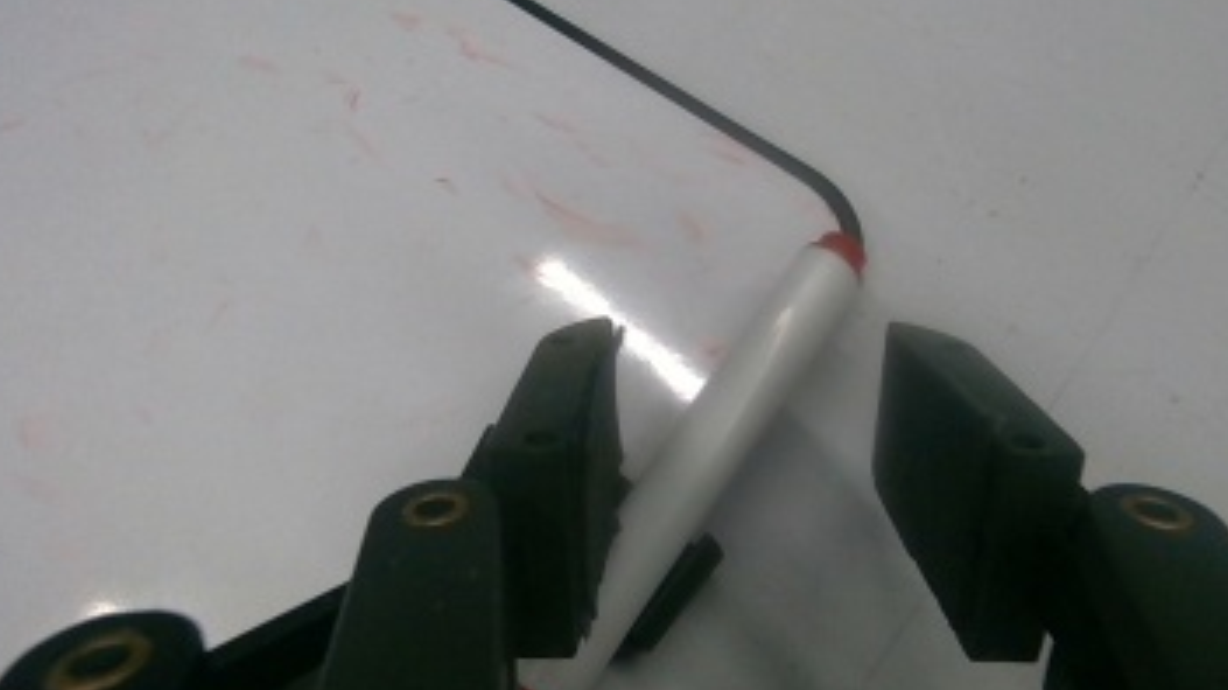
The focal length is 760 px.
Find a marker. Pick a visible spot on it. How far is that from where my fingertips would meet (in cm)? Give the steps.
Where the fingertips would meet: at (748, 408), depth ≈ 11.2 cm
Marker: at (785, 337), depth ≈ 11.9 cm
Forward = object depth - fingertip depth = 11.9 - 11.2 = 0.7 cm
Right of the fingertips ≈ 0.6 cm
Down from the fingertips ≈ -1.1 cm
Total distance = √(forward² + right² + down²) = √(0.7² + 0.6² + (-1.1)²) = 1.4 cm
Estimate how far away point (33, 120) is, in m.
0.141
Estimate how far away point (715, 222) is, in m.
0.135
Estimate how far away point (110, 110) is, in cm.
14.3
